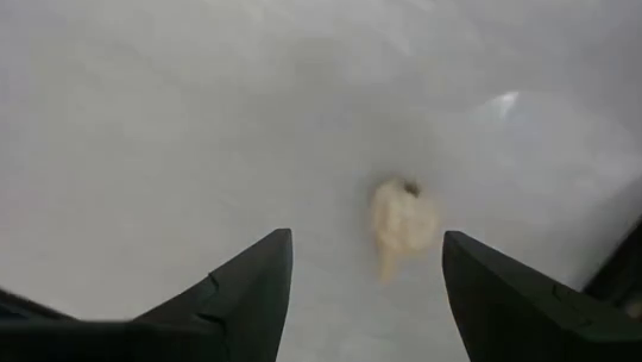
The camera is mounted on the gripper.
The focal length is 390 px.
Q: Is the spot at (274, 338) nearer the camera than the spot at (215, 94) is?
A: Yes
Q: If I'm looking through this camera, how far away is the spot at (586, 88)? (Unit: cm) No need to be exact. Answer in a sentence.
A: From the lens, the spot at (586, 88) is about 21 centimetres away.
Q: What is the distance between the whitish garlic bulb at pixel (402, 223) and the spot at (586, 88), measured point to point? (Unit: cm) No need to be exact. Answer in a sentence.
A: The real-world distance between the whitish garlic bulb at pixel (402, 223) and the spot at (586, 88) is approximately 13 centimetres.
Q: How far do you reckon the spot at (363, 138) is from the spot at (215, 94)? (Unit: cm) No need to be exact. Answer in a sentence.
A: The distance separating the spot at (363, 138) and the spot at (215, 94) is roughly 8 centimetres.
Q: Please report the distance between the lens and the whitish garlic bulb at pixel (402, 223). (Unit: cm) No need to be exact. Answer in a sentence.
A: The camera sees the whitish garlic bulb at pixel (402, 223) at a depth of 19 centimetres.
Q: How far does the camera sit from the spot at (363, 138)? (Unit: cm) No need to be exact. Answer in a sentence.
A: The z-distance from the camera to the spot at (363, 138) is 22 centimetres.
